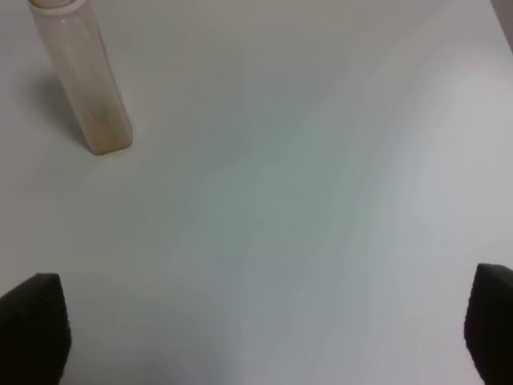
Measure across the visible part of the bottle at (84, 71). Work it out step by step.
True span ≈ 4.2 cm
Edge pixels: (61, 80), (109, 62)
Span in the image = sqrt((109 - 61)^2 + (80 - 62)^2) = 51 px
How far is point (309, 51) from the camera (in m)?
0.532
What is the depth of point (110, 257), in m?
0.376
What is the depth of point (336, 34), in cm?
55.0
